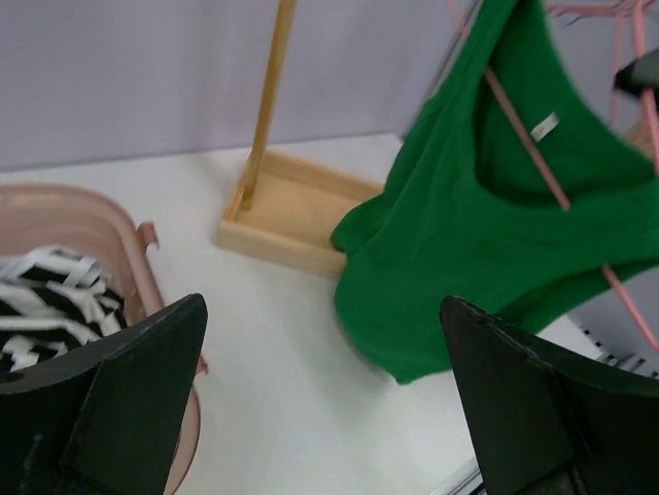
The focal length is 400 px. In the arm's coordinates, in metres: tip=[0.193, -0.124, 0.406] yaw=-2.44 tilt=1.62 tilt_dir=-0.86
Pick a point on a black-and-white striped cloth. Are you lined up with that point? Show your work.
Black-and-white striped cloth: pixel (60, 306)
Spot straight below the gripper: below the picture
Offset right in the picture: about -0.194 m
Offset up in the picture: about 0.136 m
Picture right, in the arm's axes = (cos(yaw), sin(yaw)) = (cos(-2.44), sin(-2.44)) = (-0.764, -0.645)
Picture up, in the arm's axes = (-sin(yaw), cos(yaw)) = (0.645, -0.764)
Move = offset right * picture right + offset up * picture up = -0.194 * (-0.764, -0.645) + 0.136 * (0.645, -0.764) = (0.236, 0.021) m
Target = tip + move = (0.193, -0.124) + (0.236, 0.021) = (0.429, -0.103) m
Distance to move = sqrt(0.236^2 + 0.021^2) = 0.237 m
Lined up (within 0.02 m)? 0.237 >= 0.02, so no
